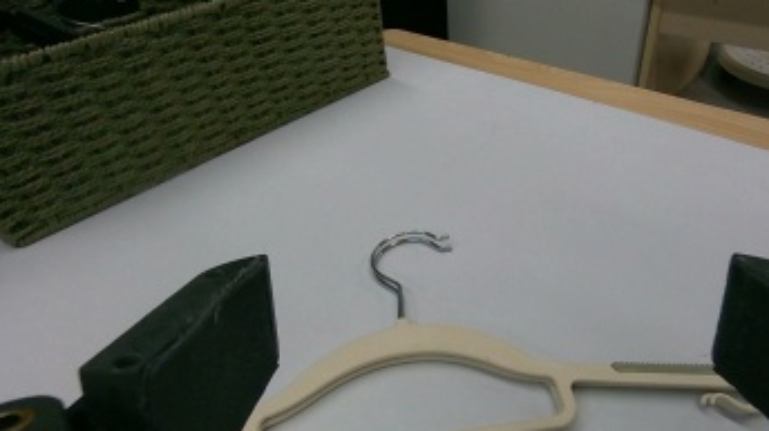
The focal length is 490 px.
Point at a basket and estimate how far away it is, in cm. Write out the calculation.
Pixel: (115, 108)
Endpoints: (151, 16), (197, 163)
Span in the image = √((197 − 151)² + (163 − 16)²) = 154 px
True span ≈ 11.7 cm
Depth = focal length × true span ÷ span in the image = 490 × 11.7 ÷ 154 = 37.2 cm
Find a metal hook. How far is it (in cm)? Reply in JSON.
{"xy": [416, 237], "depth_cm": 33.2}
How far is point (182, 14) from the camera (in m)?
0.370
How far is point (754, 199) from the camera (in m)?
0.337
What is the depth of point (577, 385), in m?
0.238
